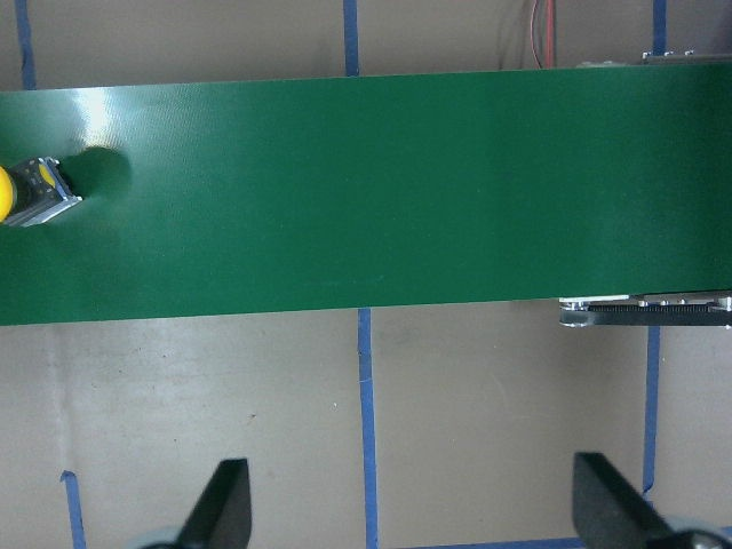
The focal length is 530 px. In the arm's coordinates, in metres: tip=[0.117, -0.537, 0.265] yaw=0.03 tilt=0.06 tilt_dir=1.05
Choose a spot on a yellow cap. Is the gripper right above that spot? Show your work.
Yellow cap: pixel (6, 183)
Going straight down, the gripper lands at: (374, 326)
Gap right in the picture ≈ -0.204 m
Gap up in the picture ≈ 0.103 m
Picture right, in the arm's axes = (cos(yaw), sin(yaw)) = (cos(0.03), sin(0.03)) = (1.000, 0.030)
Picture up, in the arm's axes = (-sin(yaw), cos(yaw)) = (-0.030, 1.000)
Move = gap right × picture right + gap up × picture up = -0.204 × (1.000, 0.030) + 0.103 × (-0.030, 1.000) = (-0.207, 0.097) m
New position = tip + move = (0.117, -0.537) + (-0.207, 0.097) = (-0.090, -0.440) m
Length of the move = √((-0.207)² + 0.097²) = 0.229 m
Lined up (within 0.02 m)? 0.229 ≥ 0.02, so no
